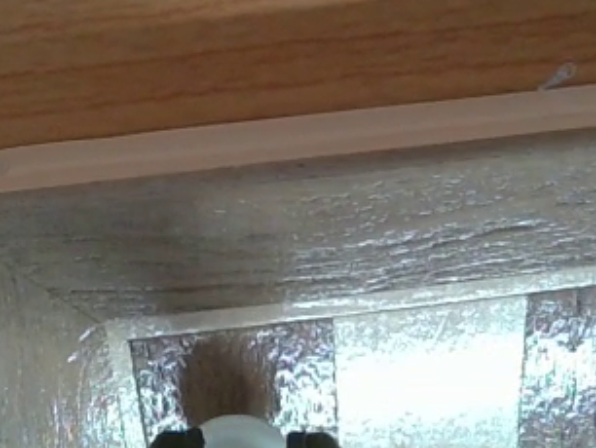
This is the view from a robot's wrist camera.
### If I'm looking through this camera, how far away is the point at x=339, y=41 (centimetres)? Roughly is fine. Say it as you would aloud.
Twelve centimetres.

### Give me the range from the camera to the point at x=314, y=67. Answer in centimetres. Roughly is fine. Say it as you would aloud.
Twelve centimetres.

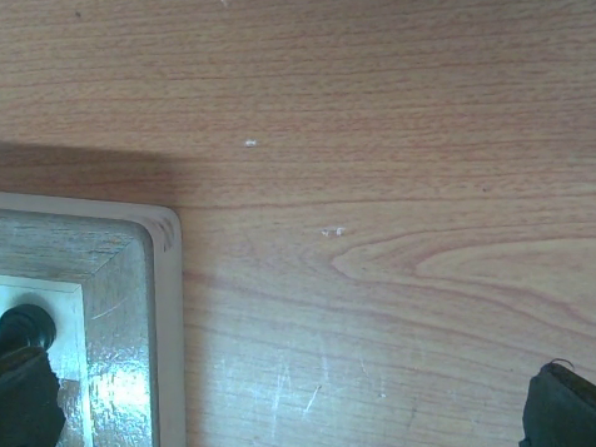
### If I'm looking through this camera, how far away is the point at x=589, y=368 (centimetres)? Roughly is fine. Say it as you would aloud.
Fifteen centimetres.

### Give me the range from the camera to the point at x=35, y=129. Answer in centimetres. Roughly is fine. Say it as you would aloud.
Seventeen centimetres.

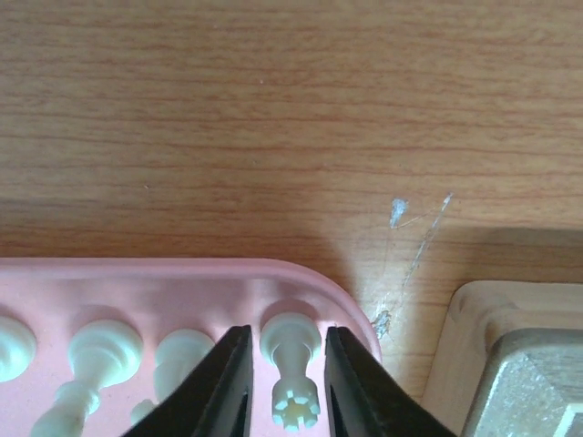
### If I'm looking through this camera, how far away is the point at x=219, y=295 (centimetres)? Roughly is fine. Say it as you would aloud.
Ten centimetres.

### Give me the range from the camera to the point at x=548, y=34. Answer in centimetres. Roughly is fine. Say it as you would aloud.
Eight centimetres.

